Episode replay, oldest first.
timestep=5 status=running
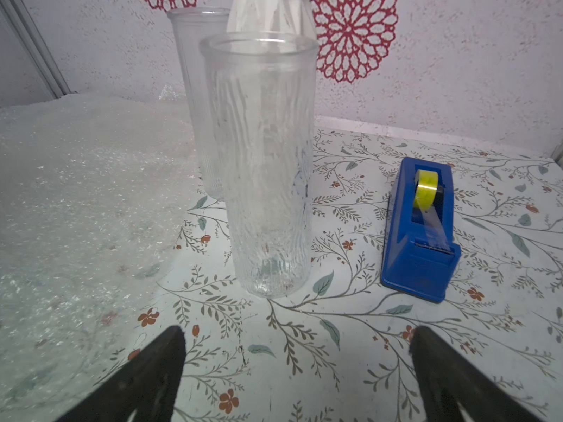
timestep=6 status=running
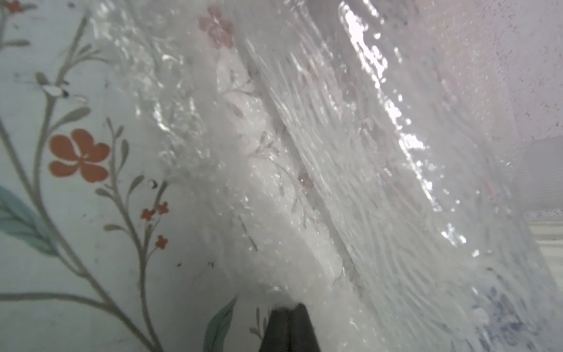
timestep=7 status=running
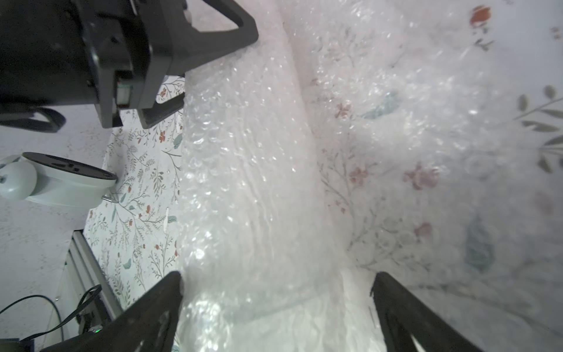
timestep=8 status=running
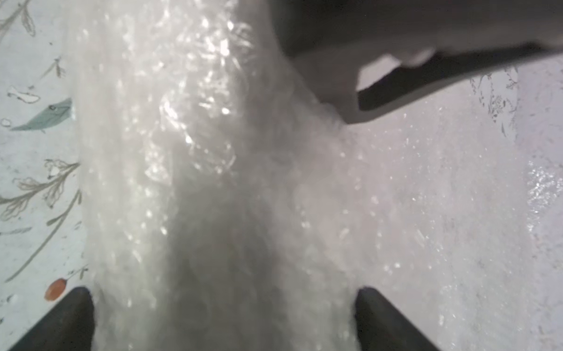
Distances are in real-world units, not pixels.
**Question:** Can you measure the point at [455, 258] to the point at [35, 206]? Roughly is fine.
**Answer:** 33 cm

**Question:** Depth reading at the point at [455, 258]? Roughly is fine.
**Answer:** 33 cm

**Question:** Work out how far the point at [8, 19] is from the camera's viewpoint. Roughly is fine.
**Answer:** 9 cm

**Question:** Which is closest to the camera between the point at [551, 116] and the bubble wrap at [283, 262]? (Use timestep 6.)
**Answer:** the bubble wrap at [283, 262]

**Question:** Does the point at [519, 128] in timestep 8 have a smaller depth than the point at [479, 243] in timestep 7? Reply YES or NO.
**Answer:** NO

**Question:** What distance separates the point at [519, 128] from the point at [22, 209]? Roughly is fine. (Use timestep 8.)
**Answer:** 52 cm

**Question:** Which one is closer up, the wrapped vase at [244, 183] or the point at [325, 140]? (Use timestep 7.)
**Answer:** the wrapped vase at [244, 183]

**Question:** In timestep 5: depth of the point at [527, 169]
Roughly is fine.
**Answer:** 38 cm

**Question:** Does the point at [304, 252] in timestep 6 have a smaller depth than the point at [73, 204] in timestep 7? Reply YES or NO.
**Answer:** YES

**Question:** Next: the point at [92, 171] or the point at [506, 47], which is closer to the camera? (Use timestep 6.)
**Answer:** the point at [92, 171]

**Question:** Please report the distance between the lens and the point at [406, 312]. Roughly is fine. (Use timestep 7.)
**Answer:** 7 cm

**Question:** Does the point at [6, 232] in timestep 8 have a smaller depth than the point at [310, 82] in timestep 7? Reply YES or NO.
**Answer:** YES

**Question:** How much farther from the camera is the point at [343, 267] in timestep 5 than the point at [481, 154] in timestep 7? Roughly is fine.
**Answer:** 16 cm

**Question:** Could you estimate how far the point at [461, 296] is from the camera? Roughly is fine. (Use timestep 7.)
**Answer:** 10 cm

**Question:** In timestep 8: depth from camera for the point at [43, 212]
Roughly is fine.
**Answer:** 11 cm

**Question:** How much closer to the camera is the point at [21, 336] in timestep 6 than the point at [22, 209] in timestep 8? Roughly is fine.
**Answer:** 3 cm

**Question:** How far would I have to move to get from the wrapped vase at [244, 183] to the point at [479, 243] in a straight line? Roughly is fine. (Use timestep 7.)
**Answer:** 13 cm

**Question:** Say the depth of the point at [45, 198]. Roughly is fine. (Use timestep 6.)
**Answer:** 8 cm

